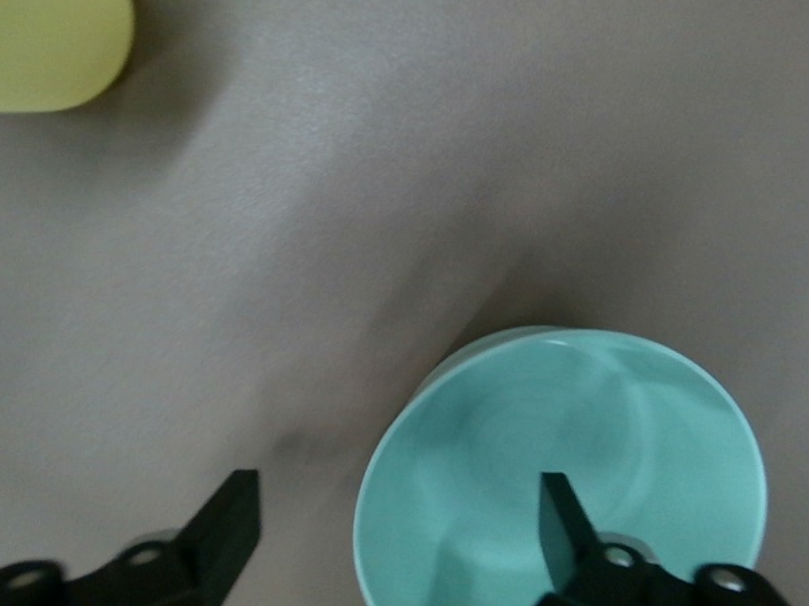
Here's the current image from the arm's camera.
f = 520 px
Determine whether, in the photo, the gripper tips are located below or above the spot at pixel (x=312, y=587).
above
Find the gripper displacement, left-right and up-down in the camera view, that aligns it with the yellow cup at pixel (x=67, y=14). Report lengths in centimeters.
left by 8 cm and up by 13 cm
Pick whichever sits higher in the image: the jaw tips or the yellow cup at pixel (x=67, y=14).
the yellow cup at pixel (x=67, y=14)
